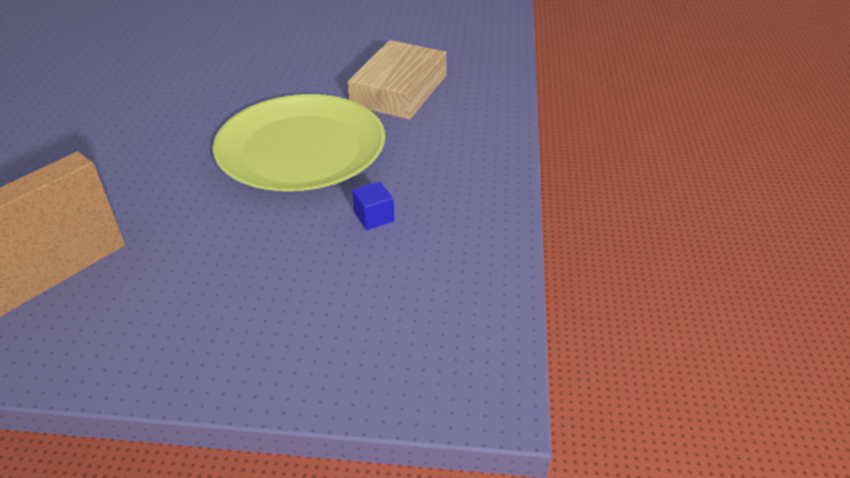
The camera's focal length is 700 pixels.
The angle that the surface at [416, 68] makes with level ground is 0 deg.
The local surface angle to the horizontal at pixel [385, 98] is 90 deg.
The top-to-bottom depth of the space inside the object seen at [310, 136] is 1.1 centimeters.
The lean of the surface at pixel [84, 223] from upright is 0 deg.
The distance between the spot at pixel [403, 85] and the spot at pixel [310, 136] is 11.5 centimeters.
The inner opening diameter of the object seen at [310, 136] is 16.6 centimeters.
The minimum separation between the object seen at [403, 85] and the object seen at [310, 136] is 1.0 centimeters.
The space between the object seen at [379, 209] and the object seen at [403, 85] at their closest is 14.8 centimeters.
